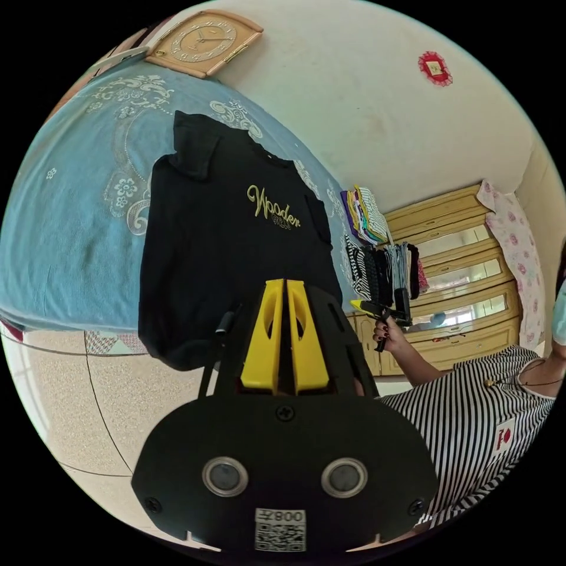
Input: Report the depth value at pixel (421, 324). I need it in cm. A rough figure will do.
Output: Approx. 138 centimetres.
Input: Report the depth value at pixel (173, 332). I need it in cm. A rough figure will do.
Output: Approx. 18 centimetres.
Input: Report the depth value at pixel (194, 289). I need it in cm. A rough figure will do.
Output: Approx. 23 centimetres.
